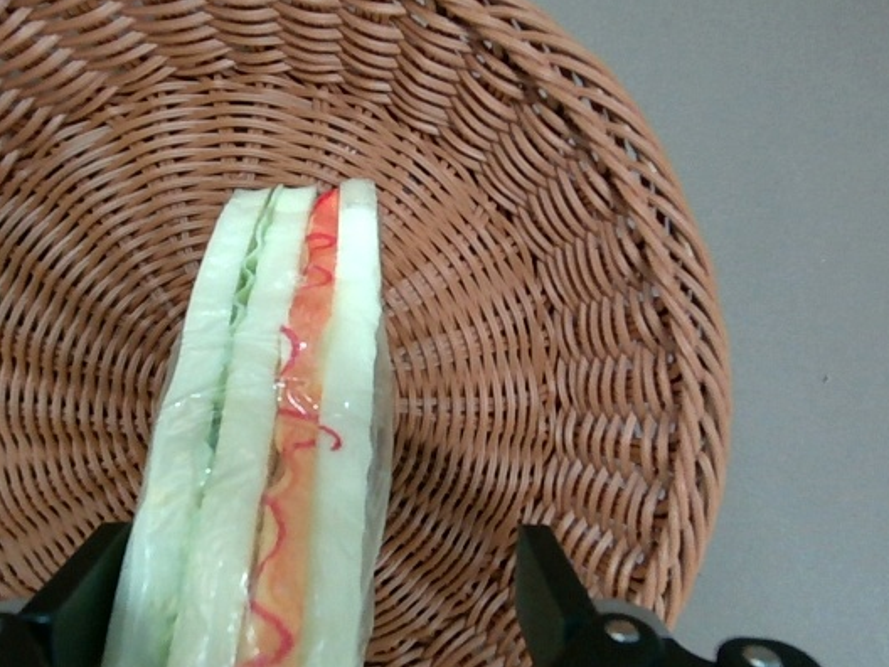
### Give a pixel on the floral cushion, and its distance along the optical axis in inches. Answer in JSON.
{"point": null, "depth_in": null}

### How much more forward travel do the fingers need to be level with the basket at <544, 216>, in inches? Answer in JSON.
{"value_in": 2.4}

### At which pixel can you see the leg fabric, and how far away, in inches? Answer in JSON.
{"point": null, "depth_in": null}

